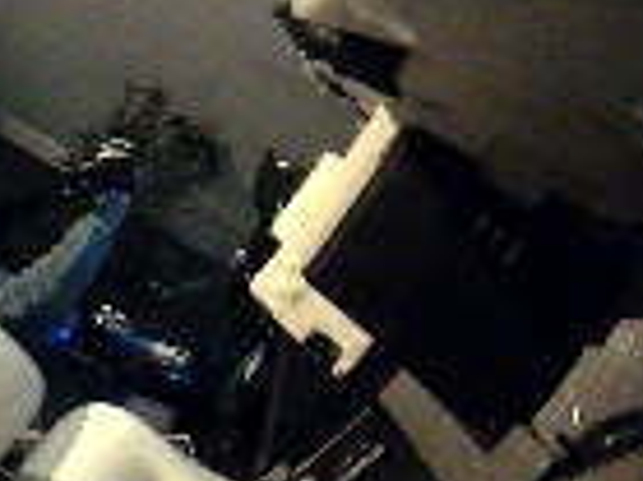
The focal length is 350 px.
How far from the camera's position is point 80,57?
1.731 meters

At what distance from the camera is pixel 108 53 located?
172.2cm

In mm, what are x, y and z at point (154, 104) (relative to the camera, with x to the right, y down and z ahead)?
(-949, -818, 1814)

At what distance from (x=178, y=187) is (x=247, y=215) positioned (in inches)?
20.23

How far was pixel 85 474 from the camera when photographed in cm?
15.8

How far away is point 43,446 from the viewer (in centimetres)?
17.2

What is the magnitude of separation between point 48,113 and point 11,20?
79.9 cm

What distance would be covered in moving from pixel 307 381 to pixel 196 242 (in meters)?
2.246

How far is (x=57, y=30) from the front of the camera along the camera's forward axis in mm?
1609

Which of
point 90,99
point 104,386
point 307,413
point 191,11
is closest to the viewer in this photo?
point 307,413

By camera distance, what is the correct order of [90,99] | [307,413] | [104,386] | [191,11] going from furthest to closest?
1. [90,99]
2. [191,11]
3. [104,386]
4. [307,413]

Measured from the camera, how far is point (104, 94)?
6.190 feet

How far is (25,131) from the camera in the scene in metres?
2.050

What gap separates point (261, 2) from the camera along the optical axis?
1580 millimetres

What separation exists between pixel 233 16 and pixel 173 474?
198.6 cm

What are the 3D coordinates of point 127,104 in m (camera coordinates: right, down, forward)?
(-1.137, -0.838, 1.795)

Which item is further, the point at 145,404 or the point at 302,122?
the point at 302,122

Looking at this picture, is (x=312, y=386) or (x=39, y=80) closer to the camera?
(x=312, y=386)

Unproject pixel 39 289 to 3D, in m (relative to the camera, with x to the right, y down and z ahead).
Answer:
(-0.578, 0.122, 0.577)

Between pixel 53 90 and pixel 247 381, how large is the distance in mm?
2570

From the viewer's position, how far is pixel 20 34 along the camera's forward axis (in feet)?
5.268

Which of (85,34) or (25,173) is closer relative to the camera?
(85,34)

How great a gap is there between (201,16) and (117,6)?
56.0cm
